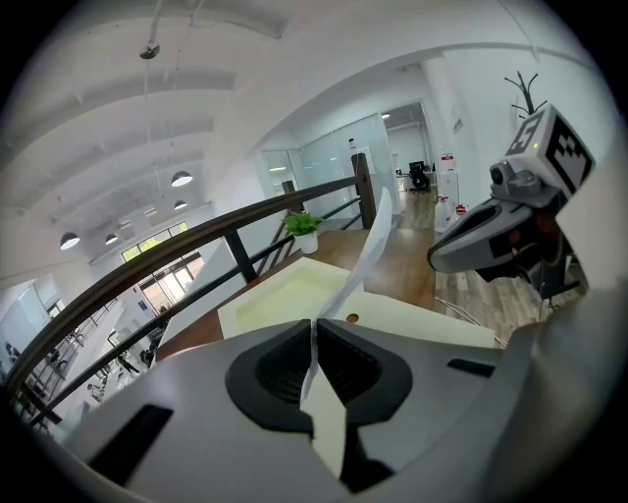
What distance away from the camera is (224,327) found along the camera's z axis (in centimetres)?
28.3

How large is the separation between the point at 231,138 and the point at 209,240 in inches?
141.83

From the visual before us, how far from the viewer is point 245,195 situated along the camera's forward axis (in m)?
3.51

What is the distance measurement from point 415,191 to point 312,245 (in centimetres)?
581.5

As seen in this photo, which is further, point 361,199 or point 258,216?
point 361,199

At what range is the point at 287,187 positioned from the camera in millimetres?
2393

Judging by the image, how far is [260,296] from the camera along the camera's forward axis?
1.313ft

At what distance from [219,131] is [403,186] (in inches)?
238.71

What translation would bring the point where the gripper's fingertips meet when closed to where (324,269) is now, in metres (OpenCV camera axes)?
(0.022, 0.003, 0.295)

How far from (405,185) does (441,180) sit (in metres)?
3.33

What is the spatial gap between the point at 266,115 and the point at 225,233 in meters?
2.66

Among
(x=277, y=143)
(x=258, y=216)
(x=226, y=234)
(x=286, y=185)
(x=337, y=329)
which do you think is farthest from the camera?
(x=277, y=143)

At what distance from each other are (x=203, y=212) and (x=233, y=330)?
21.042 ft

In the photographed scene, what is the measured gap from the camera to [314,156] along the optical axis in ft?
12.35

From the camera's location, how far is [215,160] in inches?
132.49

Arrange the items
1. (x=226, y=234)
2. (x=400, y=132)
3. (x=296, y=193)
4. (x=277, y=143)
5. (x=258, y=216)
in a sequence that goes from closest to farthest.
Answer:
(x=226, y=234) < (x=258, y=216) < (x=296, y=193) < (x=277, y=143) < (x=400, y=132)

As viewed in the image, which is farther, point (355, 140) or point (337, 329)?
point (355, 140)

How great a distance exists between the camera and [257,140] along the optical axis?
2.33 m

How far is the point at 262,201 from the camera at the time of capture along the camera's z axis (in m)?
0.65

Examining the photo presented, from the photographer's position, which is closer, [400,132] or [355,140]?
[355,140]

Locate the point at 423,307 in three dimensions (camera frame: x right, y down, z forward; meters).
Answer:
(0.222, 0.119, 0.248)

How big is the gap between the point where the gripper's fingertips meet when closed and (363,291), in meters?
0.27

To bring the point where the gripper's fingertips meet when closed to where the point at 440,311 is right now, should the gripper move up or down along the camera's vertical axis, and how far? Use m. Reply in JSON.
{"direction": "down", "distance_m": 0.070}

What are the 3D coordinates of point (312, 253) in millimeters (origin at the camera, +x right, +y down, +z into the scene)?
(-5, 21, 664)

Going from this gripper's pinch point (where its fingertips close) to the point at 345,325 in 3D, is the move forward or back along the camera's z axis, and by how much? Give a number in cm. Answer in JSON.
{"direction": "back", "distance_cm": 1.9}

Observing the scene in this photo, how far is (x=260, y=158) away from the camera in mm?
3034

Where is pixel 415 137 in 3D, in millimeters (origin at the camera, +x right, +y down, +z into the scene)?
(3390, -3736, 3655)
